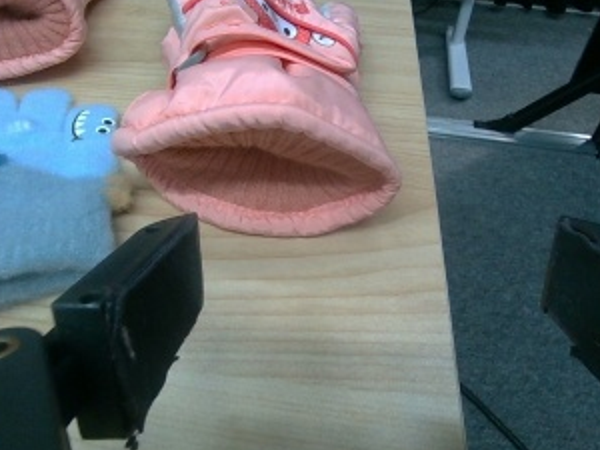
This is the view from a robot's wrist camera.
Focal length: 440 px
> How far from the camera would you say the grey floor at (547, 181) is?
Roughly 108.3 cm
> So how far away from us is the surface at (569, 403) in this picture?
Roughly 70.3 cm
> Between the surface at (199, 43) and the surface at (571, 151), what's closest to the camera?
The surface at (199, 43)
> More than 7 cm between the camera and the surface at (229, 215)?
Yes
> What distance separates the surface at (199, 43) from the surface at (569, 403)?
Roughly 81.6 cm
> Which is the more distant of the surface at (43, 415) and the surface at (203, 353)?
The surface at (203, 353)
